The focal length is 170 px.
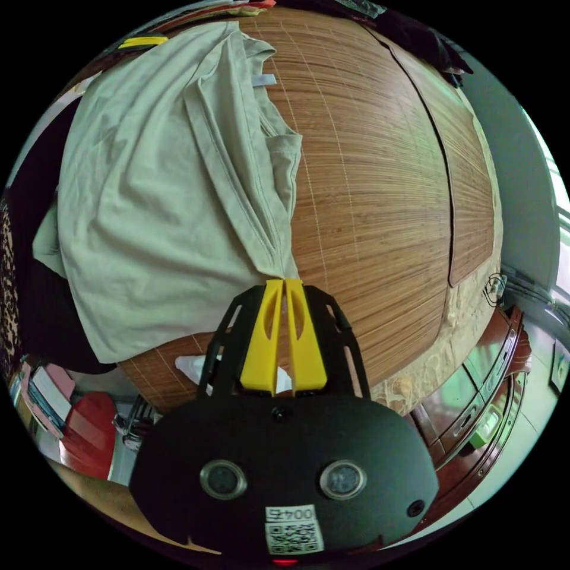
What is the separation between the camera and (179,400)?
25.9cm

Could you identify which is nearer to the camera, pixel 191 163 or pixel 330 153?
pixel 191 163

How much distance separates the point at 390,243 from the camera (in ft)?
0.84

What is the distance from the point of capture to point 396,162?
0.20 metres

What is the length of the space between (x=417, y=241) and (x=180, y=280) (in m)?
0.42

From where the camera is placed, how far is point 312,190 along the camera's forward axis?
20.1 centimetres

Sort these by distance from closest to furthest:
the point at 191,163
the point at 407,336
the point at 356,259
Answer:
the point at 191,163
the point at 356,259
the point at 407,336

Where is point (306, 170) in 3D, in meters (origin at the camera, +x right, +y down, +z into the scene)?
(0.026, -0.161, 0.189)

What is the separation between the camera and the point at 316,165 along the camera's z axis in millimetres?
189

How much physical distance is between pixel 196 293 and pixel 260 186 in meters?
0.16

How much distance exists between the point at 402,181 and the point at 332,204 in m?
0.17

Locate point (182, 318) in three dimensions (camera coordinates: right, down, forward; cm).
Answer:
(-14.7, 4.1, 20.5)

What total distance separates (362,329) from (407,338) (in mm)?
186

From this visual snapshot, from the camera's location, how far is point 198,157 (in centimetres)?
14.6

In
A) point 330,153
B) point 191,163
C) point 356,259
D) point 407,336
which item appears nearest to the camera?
point 191,163

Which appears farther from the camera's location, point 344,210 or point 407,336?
point 407,336

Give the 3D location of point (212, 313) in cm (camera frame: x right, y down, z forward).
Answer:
(-10.2, 3.3, 21.4)

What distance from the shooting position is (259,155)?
0.16 m

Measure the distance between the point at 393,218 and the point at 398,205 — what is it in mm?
29

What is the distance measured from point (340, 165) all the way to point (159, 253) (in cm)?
27.3

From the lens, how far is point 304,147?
17.7cm

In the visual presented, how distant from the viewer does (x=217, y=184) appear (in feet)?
0.53
